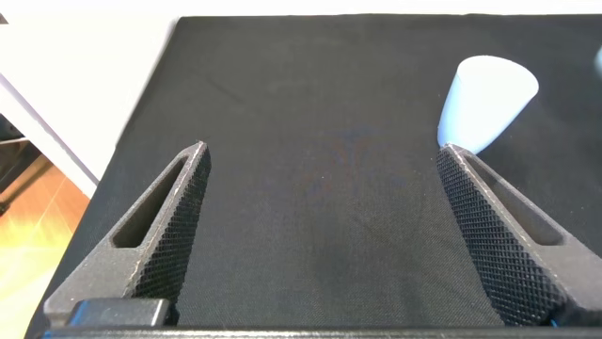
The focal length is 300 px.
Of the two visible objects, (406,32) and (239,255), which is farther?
(406,32)

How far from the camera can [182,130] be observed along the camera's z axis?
42.7 cm

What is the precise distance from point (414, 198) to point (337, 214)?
9.2 centimetres

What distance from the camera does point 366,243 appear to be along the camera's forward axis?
1.035 feet

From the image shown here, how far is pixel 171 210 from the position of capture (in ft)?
0.295

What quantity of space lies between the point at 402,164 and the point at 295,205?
0.144 metres

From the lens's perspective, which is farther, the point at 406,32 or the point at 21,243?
the point at 21,243

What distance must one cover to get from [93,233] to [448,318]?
368 mm

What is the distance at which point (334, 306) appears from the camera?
27.8 cm

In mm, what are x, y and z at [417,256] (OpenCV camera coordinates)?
(123, 89, 304)

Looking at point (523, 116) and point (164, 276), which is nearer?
point (164, 276)

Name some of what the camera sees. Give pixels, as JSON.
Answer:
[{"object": "light blue cup", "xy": [484, 88]}]

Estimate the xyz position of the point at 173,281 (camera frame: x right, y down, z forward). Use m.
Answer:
(-0.035, 0.033, 0.088)

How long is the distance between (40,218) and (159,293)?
1503mm

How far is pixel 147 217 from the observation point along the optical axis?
0.090 meters

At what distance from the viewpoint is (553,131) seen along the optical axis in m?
0.405

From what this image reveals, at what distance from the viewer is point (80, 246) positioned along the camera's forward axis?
321mm

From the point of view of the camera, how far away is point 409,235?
318 millimetres
